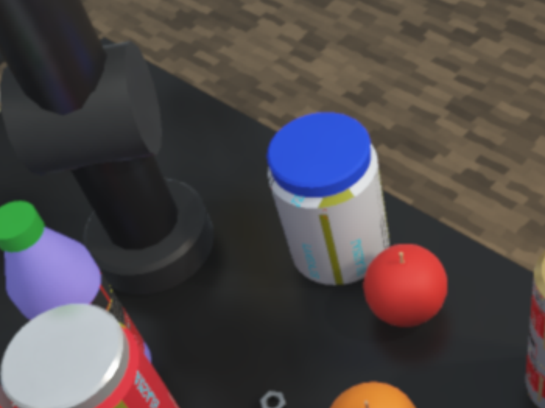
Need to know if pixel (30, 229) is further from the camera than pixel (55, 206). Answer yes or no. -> no
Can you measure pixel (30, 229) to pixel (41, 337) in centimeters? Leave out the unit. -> 6.5
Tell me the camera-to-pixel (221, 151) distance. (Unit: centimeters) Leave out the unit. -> 77.6
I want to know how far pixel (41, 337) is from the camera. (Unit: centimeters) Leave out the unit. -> 49.8
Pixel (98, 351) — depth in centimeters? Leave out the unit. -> 48.2
